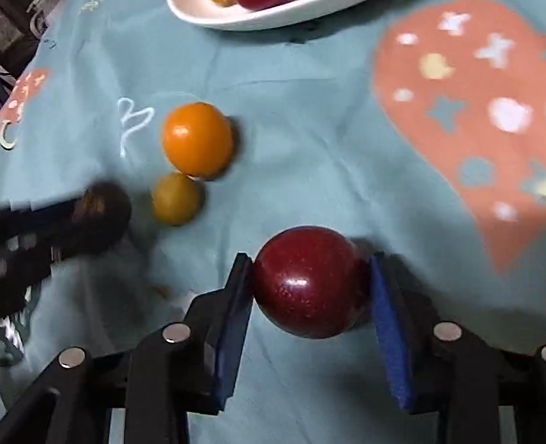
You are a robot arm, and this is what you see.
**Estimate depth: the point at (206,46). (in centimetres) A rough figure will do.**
24cm.

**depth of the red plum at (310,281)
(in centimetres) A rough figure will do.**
11cm.

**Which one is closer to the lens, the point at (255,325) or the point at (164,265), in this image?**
The point at (255,325).

